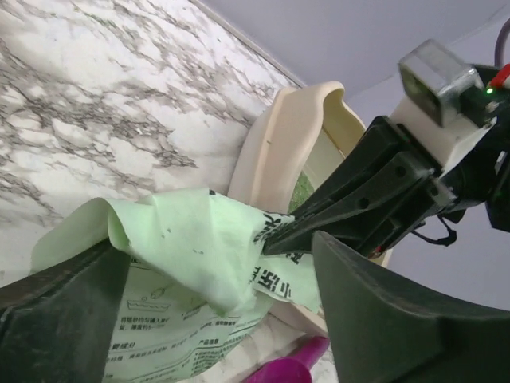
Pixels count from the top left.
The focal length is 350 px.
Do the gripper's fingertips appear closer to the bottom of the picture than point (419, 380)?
no
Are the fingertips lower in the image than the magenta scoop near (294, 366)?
no
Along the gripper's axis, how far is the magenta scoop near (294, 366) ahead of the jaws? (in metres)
0.028 metres
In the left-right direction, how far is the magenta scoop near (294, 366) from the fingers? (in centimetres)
right by 7.7 centimetres
